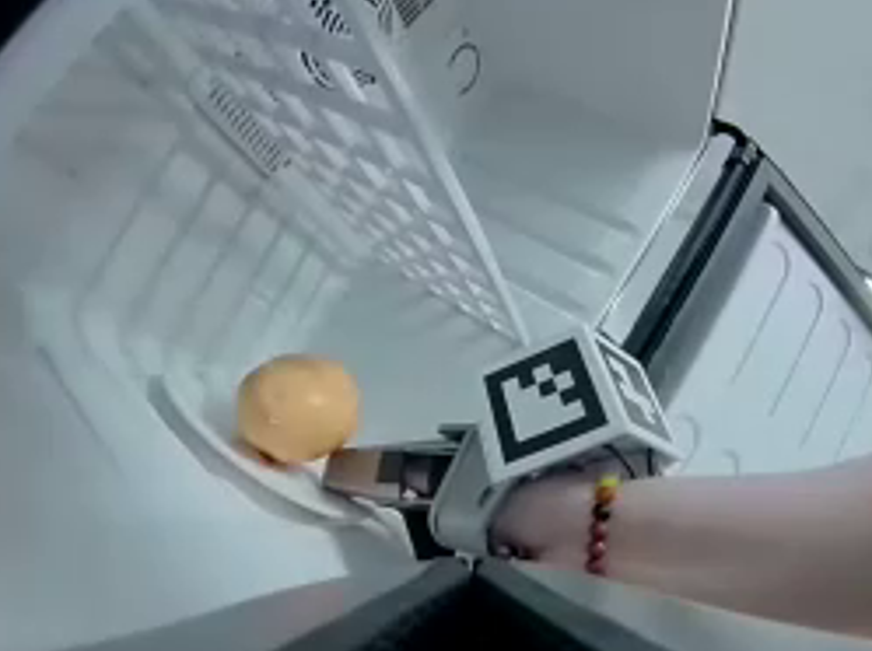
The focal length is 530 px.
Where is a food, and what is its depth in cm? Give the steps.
Pixel: (295, 404)
Edge pixels: (297, 355), (297, 463)
Size in the image = 463 - 355 = 108 px
Physical size ≈ 6.2 cm
Depth = focal length · physical size / size in the image = 530 · 6.2 / 108 = 30.4 cm
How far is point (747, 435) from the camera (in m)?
0.421
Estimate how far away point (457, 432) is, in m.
0.269
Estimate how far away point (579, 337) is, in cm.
25.5
